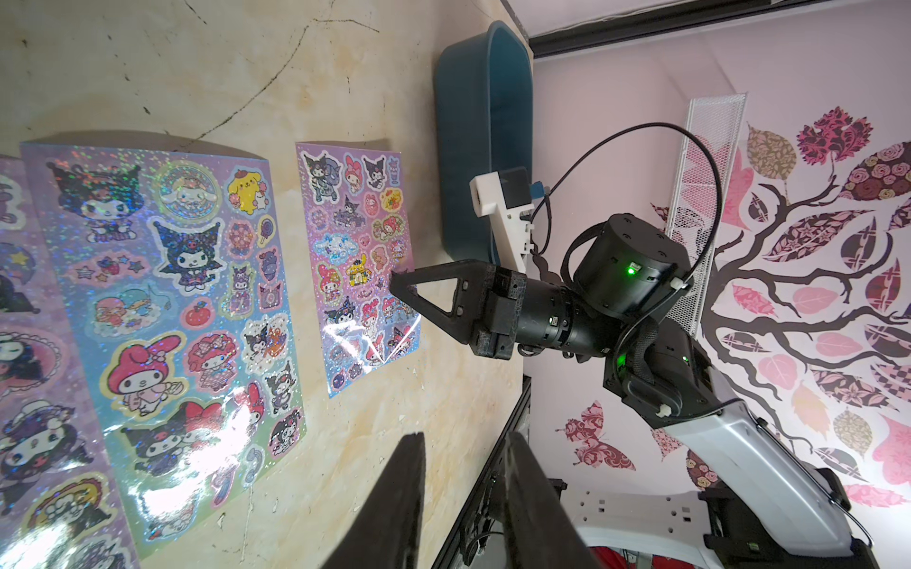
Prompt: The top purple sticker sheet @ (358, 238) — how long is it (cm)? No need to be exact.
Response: I'd say 17 centimetres.

